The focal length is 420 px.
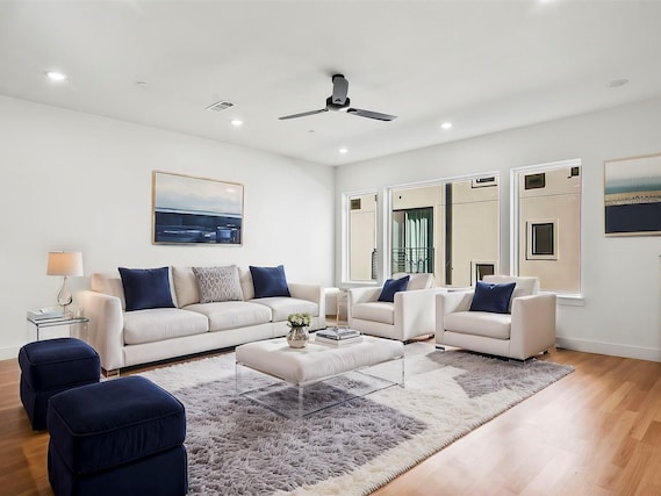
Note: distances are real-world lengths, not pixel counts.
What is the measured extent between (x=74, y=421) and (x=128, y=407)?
0.63 ft

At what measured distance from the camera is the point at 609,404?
299cm

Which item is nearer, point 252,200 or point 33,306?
point 33,306

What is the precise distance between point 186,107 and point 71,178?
1.50 m

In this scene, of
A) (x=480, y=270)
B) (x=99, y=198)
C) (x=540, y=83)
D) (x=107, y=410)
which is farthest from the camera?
(x=480, y=270)

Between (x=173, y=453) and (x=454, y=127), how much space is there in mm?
4730

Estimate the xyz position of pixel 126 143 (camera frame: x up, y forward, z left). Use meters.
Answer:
(1.25, 5.10, 2.45)

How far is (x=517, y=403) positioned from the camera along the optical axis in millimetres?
3031

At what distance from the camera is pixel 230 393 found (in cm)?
325

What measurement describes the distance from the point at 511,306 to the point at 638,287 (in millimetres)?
1404

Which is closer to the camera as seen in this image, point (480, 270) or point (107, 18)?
point (107, 18)

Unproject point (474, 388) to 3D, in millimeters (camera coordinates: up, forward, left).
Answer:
(-1120, 3307, -1150)

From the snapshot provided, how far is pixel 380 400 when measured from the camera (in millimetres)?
3074

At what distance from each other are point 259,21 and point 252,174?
3553mm

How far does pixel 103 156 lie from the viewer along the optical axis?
4932 mm

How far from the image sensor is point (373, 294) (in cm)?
573

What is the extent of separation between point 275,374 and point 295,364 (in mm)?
217

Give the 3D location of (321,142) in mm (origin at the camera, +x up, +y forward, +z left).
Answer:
(1512, 5995, 128)

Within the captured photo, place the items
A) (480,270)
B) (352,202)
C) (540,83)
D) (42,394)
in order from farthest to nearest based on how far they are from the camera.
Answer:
(352,202) → (480,270) → (540,83) → (42,394)

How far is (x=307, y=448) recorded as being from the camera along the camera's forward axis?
2.33 m

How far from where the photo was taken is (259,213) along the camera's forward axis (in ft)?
21.1

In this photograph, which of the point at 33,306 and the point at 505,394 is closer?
the point at 505,394

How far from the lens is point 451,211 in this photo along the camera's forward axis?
6.40 m
